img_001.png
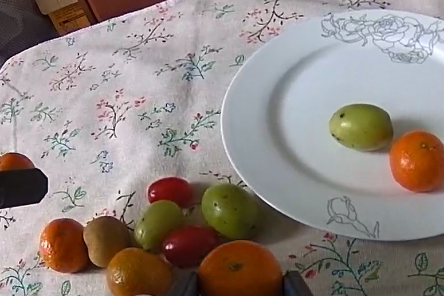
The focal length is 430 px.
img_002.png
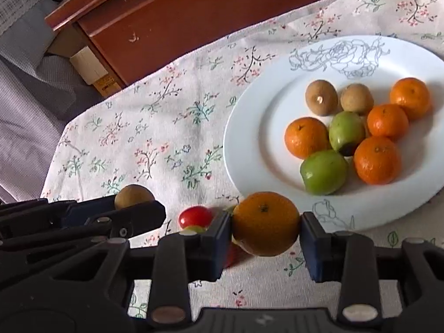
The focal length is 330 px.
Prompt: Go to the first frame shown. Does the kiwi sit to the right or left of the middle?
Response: left

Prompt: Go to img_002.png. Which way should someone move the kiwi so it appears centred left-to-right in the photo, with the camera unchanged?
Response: left

